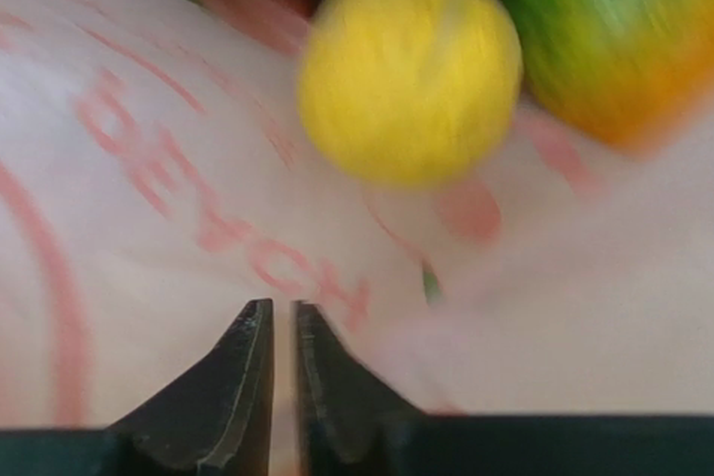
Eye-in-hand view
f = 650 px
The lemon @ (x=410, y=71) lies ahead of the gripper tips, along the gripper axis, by 51 millimetres.
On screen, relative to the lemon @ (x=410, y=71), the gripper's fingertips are lower.
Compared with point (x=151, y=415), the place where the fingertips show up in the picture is higher.
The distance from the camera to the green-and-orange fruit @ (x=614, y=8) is 186 millimetres.
